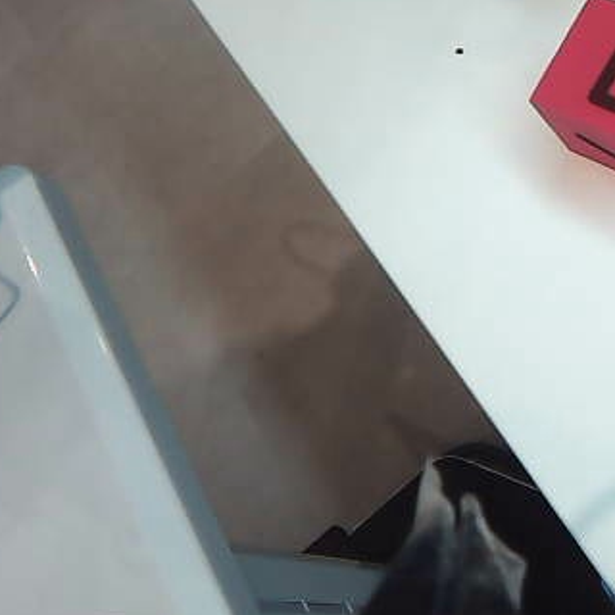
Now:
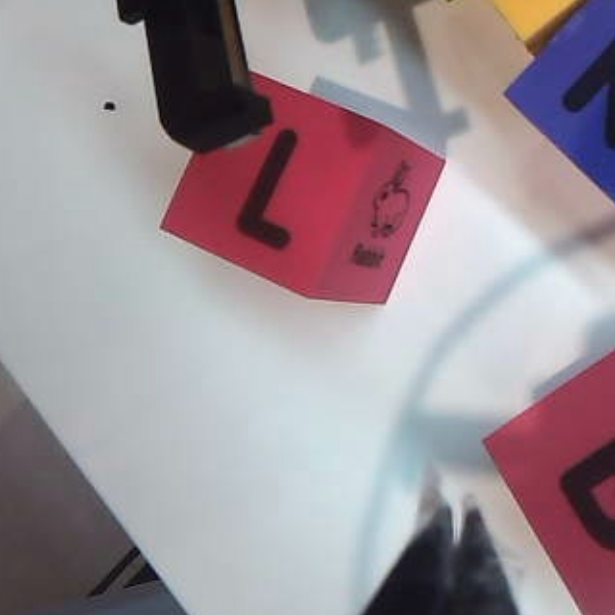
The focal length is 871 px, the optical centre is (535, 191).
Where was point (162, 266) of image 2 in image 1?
[491, 163]
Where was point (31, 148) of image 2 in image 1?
[396, 80]
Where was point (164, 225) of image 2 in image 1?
[532, 99]
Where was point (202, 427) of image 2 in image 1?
[515, 281]
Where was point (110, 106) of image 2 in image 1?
[459, 51]
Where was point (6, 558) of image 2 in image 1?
hidden
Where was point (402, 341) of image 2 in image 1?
out of view
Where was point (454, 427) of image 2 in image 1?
out of view
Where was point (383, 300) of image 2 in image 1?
out of view
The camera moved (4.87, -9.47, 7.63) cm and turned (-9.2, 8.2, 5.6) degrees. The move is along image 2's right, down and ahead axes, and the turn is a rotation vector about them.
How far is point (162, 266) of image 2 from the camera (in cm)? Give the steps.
Match in image 1: (491, 163)
Lens distortion: small
Without the rotation = (491, 163) rotated by (9.2, -8.2, -5.6) degrees = (353, 30)
Shift in y = 30 - 266 = -236 px
Pixels from centre = 30 - 191 = -161 px
Depth = (focal length · move down - pixels from centre · move ahead) / shift = (871 · (-9.47) - (-161) · 7.63) / (-236) = (-8248.37 - (-1228.43)) / (-236) = -7019.94 / (-236) = 29.7 cm
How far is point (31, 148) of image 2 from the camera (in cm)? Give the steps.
Match in image 1: (396, 80)
Lens distortion: small
Without the rotation = (396, 80) rotated by (9.2, -8.2, -5.6) degrees = (239, -51)
Shift in x = 239 - 31 = 208 px
Pixels from centre = 239 - 535 = -296 px
Depth = (focal length · move right - pixels from centre · move ahead) / shift = (871 · 4.87 - (-296) · 7.63) / 208 = (4241.77 - (-2258.48)) / 208 = 6500.25 / 208 = 31.3 cm
